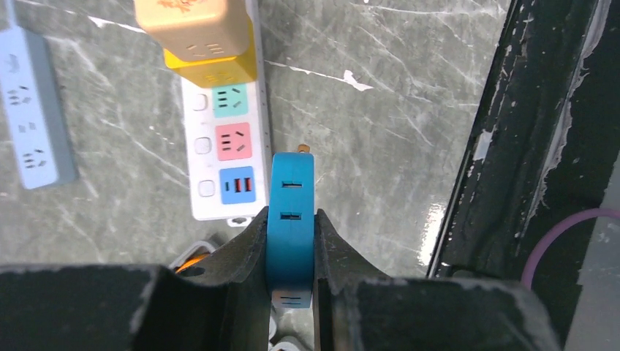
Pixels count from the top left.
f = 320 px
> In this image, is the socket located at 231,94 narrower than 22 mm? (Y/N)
N.
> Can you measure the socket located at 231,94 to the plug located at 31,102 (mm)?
About 227 mm.
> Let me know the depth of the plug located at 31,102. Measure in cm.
About 33.5 cm.
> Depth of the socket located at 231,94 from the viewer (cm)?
About 30.2 cm.
